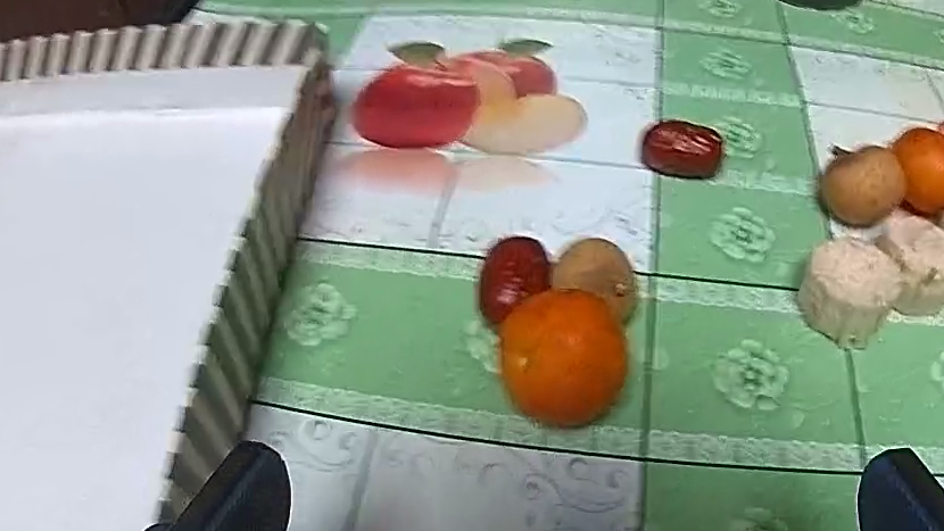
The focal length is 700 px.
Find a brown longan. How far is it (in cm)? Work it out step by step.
Position in the image: (596, 272)
Opposite edges: (560, 253), (638, 293)
Size in the image = √((638 − 560)² + (293 − 253)²) = 88 px
Actual size ≈ 2.3 cm
Depth = focal length × actual size / size in the image = 700 × 2.3 / 88 = 18.3 cm
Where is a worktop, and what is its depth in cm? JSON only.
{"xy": [753, 434], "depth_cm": 17.4}
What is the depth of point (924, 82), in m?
0.283
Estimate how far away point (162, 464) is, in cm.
15.6
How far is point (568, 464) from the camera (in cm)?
16.8
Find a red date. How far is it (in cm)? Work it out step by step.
Position in the image: (514, 278)
Opposite edges: (477, 298), (544, 249)
Size in the image = √((544 − 477)² + (298 − 249)²) = 83 px
Actual size ≈ 2.3 cm
Depth = focal length × actual size / size in the image = 700 × 2.3 / 83 = 19.4 cm
